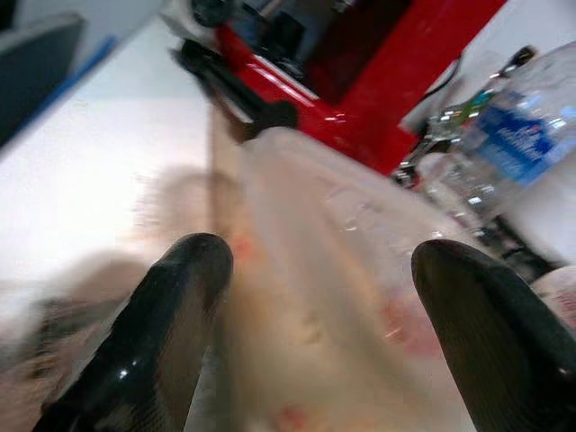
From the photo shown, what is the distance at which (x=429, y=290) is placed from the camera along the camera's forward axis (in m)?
0.10

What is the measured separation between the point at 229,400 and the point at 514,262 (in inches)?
22.26

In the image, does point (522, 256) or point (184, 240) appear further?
point (522, 256)

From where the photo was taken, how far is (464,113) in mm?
517

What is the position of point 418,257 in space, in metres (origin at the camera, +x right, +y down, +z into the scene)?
(0.036, 0.011, 0.103)

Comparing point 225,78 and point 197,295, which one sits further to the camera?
point 225,78

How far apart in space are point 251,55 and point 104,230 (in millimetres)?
254

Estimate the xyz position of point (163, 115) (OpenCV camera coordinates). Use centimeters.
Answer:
(-8.7, -7.0, 24.8)

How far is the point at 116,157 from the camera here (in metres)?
0.18

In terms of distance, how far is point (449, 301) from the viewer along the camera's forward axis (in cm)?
8.5

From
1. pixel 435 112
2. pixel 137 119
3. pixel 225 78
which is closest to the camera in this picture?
pixel 137 119

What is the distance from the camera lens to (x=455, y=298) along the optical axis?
82mm

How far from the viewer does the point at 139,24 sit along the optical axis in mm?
371

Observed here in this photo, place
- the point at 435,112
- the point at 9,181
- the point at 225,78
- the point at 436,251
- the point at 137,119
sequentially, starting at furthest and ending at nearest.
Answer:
the point at 435,112
the point at 225,78
the point at 137,119
the point at 9,181
the point at 436,251

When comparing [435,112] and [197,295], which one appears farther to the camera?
[435,112]

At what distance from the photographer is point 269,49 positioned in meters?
0.43

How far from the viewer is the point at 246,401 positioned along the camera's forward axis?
116 mm

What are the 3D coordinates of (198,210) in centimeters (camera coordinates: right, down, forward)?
(-4.9, -0.4, 19.5)

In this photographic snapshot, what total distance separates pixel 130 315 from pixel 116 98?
207 millimetres

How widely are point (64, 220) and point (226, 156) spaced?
5.10 inches

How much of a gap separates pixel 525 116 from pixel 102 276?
0.28m

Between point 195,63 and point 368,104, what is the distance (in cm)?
17.8

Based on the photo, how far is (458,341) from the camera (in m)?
0.08
